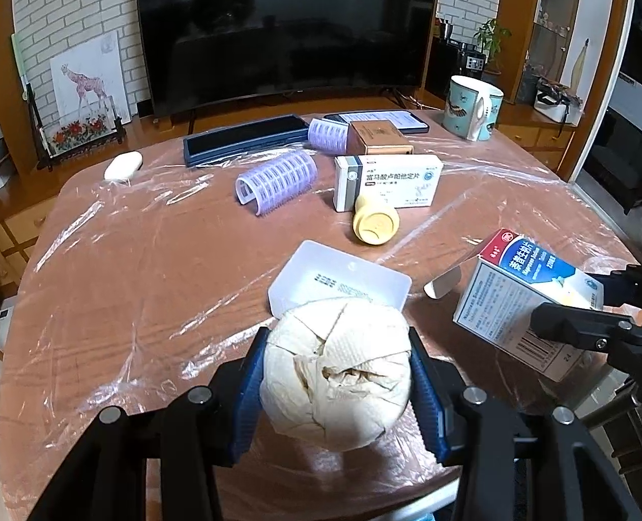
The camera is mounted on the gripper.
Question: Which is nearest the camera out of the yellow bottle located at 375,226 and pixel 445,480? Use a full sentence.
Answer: Of the yellow bottle located at 375,226 and pixel 445,480, the camera is closer to pixel 445,480.

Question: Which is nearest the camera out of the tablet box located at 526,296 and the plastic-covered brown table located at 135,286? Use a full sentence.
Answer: Of the tablet box located at 526,296 and the plastic-covered brown table located at 135,286, the camera is closer to the tablet box.

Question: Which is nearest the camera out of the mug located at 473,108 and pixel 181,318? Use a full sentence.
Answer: Of the mug located at 473,108 and pixel 181,318, the camera is closer to pixel 181,318.

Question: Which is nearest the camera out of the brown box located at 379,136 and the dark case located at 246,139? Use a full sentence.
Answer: Of the brown box located at 379,136 and the dark case located at 246,139, the camera is closer to the brown box.

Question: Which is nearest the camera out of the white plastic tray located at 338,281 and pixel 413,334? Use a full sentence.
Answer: Of the white plastic tray located at 338,281 and pixel 413,334, the camera is closer to pixel 413,334.

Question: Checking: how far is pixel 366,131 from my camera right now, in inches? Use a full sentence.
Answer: Measured from the camera, pixel 366,131 is 10.6in away.

